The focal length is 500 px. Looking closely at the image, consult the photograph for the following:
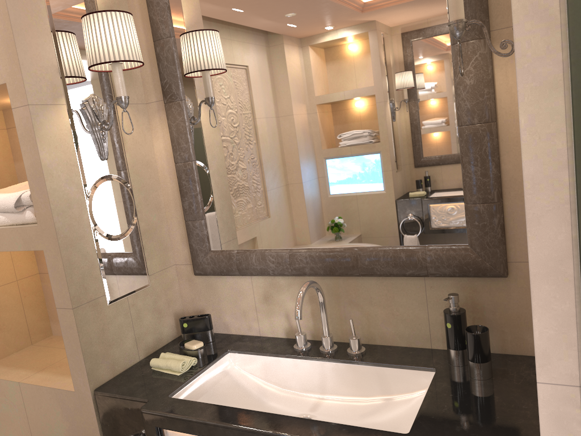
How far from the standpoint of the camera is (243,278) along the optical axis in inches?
74.3

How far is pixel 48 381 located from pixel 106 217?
2.07ft

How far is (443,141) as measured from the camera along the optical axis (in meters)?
1.44

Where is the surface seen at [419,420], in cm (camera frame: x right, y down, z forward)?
(31, 49, 122)

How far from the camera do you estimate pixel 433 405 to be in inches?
50.5

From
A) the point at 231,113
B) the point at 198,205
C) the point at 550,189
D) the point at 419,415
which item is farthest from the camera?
the point at 198,205

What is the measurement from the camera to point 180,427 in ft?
4.64

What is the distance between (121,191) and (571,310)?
4.89 feet

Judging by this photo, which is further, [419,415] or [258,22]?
[258,22]

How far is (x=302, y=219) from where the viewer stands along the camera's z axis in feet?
5.57

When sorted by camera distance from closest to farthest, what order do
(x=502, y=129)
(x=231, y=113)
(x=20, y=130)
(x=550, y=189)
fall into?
(x=550, y=189) < (x=502, y=129) < (x=20, y=130) < (x=231, y=113)

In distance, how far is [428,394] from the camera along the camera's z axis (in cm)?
133

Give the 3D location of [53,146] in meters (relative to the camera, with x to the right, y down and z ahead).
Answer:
(-0.74, -0.22, 1.56)

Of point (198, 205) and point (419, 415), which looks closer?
point (419, 415)

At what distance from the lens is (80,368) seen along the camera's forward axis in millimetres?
1642

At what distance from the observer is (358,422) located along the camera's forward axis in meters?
1.46

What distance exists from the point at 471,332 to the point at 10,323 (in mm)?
1833

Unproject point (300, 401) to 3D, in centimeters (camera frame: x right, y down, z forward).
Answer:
(3, 59, 163)

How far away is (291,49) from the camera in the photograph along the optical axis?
1592mm

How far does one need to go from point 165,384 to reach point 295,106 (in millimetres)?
985

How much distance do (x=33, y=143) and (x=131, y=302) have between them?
64 cm

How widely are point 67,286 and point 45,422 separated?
0.58 metres
